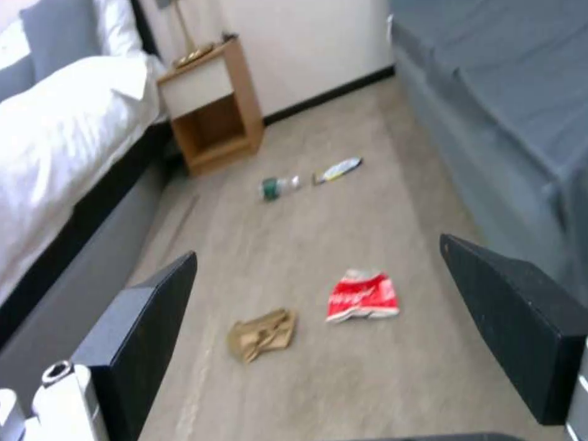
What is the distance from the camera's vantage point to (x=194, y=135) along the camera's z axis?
1795mm

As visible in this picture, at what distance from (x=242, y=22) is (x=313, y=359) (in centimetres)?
149.6

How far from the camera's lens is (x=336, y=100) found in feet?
5.855

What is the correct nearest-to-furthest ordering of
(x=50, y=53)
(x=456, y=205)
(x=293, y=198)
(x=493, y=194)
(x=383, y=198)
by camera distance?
1. (x=493, y=194)
2. (x=456, y=205)
3. (x=383, y=198)
4. (x=293, y=198)
5. (x=50, y=53)

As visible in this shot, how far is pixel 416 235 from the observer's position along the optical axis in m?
0.837

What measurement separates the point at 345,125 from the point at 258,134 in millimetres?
515

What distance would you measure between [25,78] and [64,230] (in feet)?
3.115

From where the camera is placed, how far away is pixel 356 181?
3.696ft

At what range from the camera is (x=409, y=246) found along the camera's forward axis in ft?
2.680

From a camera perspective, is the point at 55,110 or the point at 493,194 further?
the point at 55,110

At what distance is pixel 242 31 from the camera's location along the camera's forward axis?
1.716m

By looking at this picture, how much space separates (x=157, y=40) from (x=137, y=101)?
1.833ft

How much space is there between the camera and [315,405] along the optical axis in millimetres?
613

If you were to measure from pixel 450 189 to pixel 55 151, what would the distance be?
123.8cm

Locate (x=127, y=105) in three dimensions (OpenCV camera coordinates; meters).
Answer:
(-0.722, -0.374, 1.334)

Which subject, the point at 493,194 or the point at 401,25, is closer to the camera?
the point at 493,194

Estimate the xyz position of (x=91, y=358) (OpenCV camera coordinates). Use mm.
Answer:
(-50, 26, 76)

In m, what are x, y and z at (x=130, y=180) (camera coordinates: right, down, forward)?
(-0.731, -0.135, 1.374)

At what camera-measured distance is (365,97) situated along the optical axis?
1.668m

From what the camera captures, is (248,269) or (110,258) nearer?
(248,269)

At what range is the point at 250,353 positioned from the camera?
742 millimetres

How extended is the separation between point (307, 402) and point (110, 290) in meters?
0.888

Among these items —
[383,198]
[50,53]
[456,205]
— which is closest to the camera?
[456,205]
